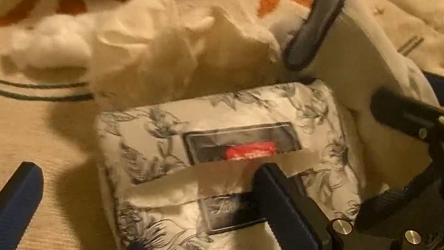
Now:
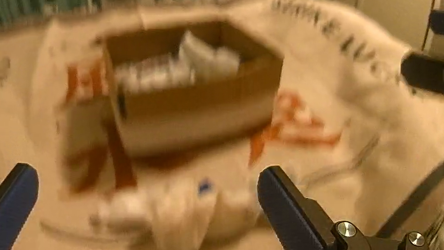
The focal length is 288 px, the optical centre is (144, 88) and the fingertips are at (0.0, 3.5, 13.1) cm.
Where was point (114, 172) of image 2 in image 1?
out of view
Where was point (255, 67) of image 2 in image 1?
out of view
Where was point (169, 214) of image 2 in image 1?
[122, 39]
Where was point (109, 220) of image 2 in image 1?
[27, 56]
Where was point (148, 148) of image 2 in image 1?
out of view
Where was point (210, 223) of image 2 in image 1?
[200, 55]
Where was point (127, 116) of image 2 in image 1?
out of view
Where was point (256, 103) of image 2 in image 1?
out of view
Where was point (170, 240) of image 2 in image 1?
[119, 87]
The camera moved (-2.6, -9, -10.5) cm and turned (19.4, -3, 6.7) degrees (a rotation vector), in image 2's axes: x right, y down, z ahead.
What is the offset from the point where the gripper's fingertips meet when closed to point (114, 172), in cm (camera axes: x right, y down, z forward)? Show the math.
Match in image 1: out of view, so can't triangulate
Estimated depth ≈ 34.2 cm
Right of the camera ≈ -3.8 cm
Down from the camera ≈ 10.3 cm
Offset = (right, down, depth) - fingertips = (-3.8, 10.3, 34.2) - (0.0, 3.5, 13.1) = (-3.8, 6.8, 21.1) cm
Between the fingers? no
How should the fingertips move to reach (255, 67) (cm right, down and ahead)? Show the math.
Match in image 1: out of view, so can't triangulate
Estimated depth ≈ 30.5 cm
Right of the camera ≈ 12.3 cm
Down from the camera ≈ -2.3 cm
Offset = (right, down, depth) - fingertips = (12.3, -2.3, 30.5) - (0.0, 3.5, 13.1) = (12.3, -5.8, 17.4) cm
Between the fingers? no
